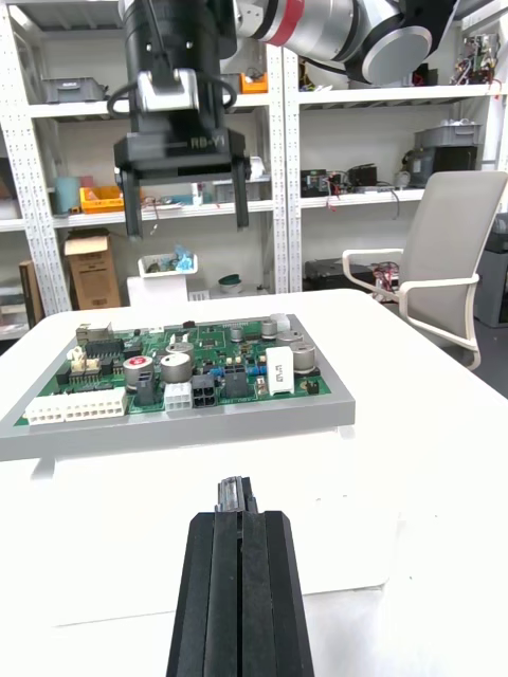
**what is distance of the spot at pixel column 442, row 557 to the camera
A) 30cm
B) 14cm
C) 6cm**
A)

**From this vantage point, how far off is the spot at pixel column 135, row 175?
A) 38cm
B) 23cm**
A)

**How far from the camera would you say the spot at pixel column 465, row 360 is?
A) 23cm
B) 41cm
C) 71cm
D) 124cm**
D)

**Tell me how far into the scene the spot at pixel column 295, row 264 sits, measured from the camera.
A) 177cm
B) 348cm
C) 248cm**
C)

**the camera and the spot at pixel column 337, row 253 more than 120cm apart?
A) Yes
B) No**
A)

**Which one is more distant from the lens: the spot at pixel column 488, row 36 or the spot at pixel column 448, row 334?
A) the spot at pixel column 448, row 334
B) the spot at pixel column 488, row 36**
B)

